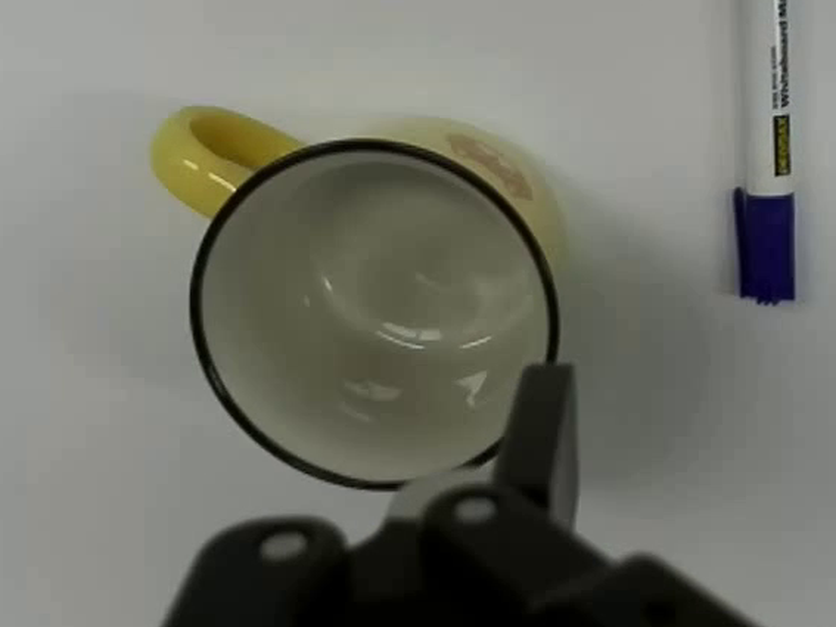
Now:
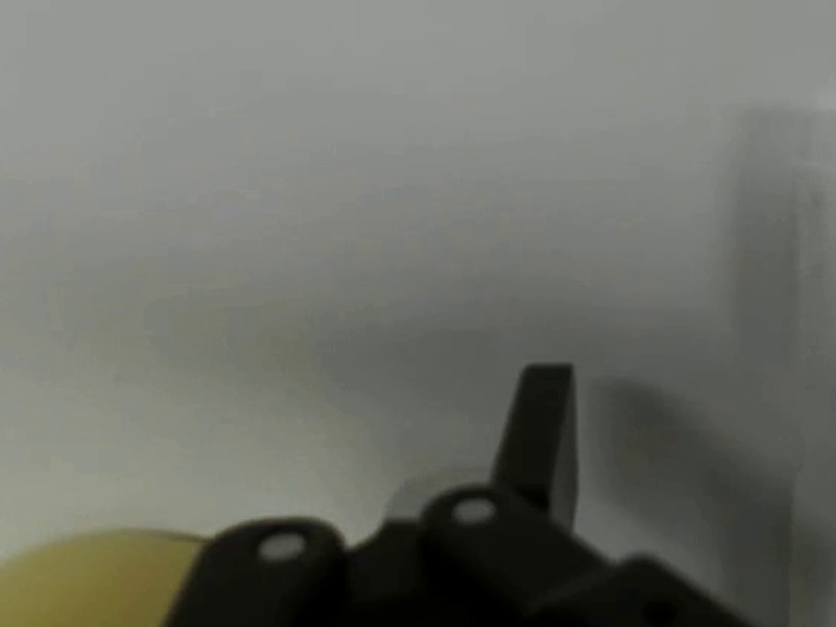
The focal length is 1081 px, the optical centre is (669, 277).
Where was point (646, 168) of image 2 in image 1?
out of view
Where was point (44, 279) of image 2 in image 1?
out of view
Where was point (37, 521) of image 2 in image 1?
[368, 120]
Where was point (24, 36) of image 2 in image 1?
out of view
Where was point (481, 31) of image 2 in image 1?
out of view
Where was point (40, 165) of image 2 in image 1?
out of view
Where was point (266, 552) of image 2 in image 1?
on the gripper
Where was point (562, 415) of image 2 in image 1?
on the gripper
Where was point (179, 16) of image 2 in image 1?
out of view
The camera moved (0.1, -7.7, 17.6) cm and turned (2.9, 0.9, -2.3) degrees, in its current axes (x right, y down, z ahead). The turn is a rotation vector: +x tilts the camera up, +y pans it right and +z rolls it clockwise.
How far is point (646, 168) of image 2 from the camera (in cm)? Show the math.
Same point in image 1: out of view, so can't triangulate
Depth by eye ≈ 16.5 cm
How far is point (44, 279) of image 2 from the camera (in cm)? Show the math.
Same point in image 1: out of view, so can't triangulate
Depth by eye ≈ 16.6 cm
